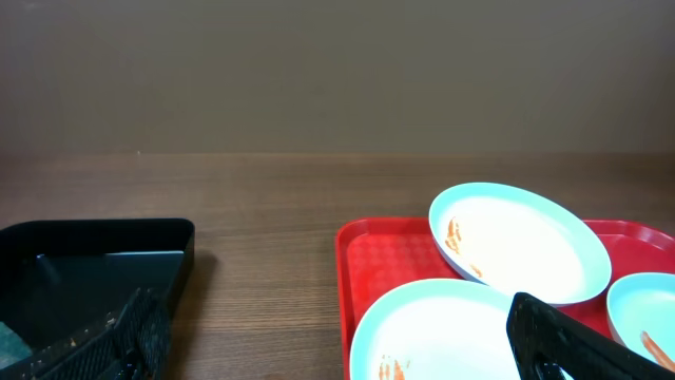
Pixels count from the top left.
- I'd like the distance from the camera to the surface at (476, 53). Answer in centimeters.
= 55.7
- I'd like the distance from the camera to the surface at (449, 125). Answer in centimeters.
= 61.8
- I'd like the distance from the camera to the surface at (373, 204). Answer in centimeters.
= 47.7
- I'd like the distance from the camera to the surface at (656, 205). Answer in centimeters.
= 50.8
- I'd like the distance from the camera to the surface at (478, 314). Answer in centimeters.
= 30.5
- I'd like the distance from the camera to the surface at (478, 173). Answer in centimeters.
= 57.5
